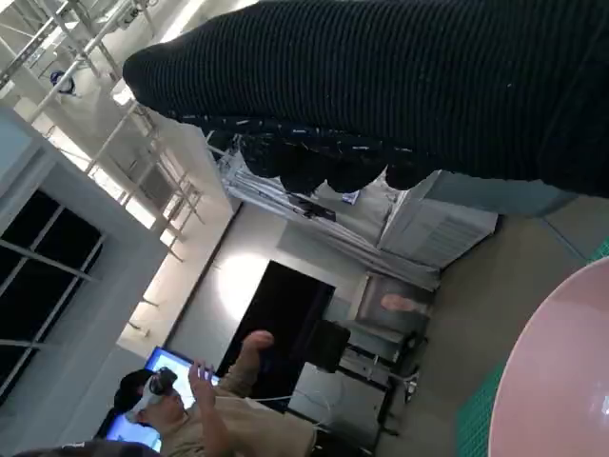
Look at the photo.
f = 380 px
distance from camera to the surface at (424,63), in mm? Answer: In camera coordinates, the surface at (424,63) has a depth of 68 mm.
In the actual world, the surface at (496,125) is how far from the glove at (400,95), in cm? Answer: From the surface at (496,125) to the glove at (400,95) it is 1.8 cm.
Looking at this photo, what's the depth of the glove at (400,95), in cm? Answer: Along the camera's viewing axis, the glove at (400,95) is 7.1 cm out.
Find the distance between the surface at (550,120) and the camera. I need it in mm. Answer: Looking through the camera, the surface at (550,120) is about 62 mm away.
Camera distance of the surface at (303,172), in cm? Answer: In this image, the depth of the surface at (303,172) is roughly 12.6 cm.
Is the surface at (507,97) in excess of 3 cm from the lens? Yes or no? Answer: yes
